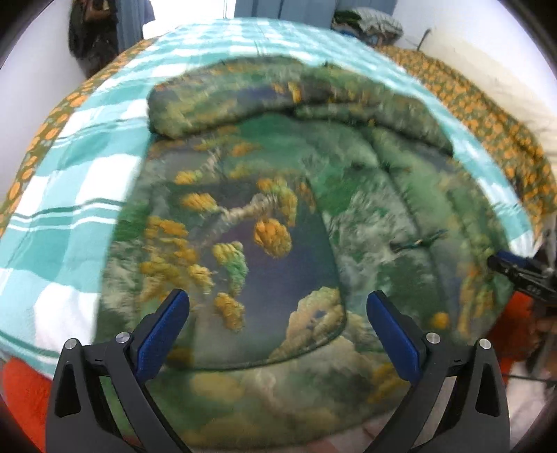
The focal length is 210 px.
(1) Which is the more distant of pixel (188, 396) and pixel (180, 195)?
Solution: Pixel (180, 195).
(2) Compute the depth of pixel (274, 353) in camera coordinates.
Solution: Approx. 113 mm.
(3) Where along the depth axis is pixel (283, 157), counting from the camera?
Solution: Approx. 193 mm.
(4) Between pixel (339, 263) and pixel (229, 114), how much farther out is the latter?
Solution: Approx. 62 mm.
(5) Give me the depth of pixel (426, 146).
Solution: Approx. 250 mm.
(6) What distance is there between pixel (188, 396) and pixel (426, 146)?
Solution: Approx. 391 mm.
